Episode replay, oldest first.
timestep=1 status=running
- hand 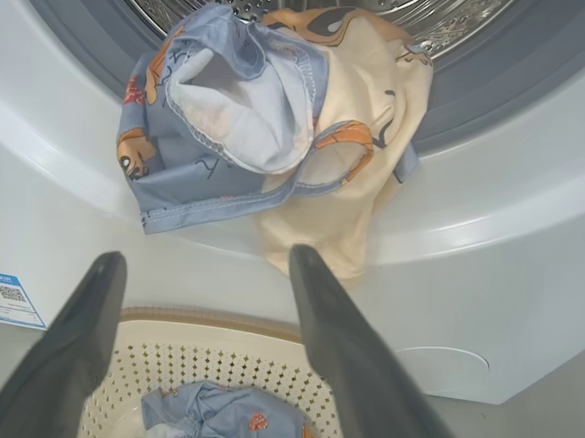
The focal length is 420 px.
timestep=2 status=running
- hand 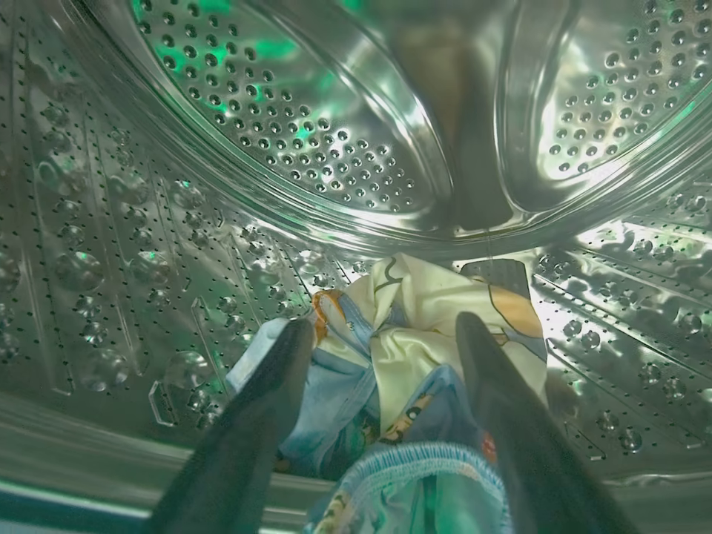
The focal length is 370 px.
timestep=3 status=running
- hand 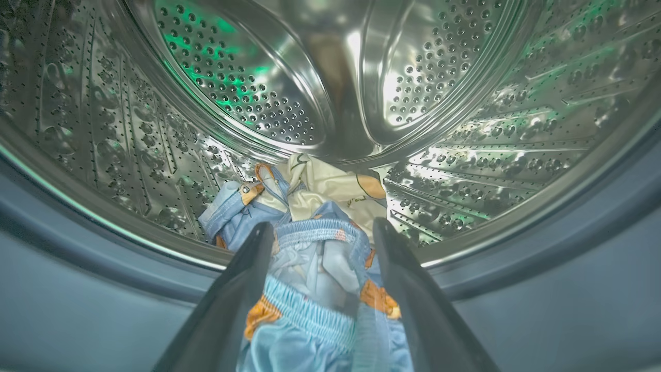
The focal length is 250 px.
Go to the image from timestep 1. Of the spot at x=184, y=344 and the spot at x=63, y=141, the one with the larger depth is the spot at x=184, y=344.
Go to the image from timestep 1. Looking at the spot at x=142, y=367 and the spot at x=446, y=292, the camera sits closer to the spot at x=446, y=292.
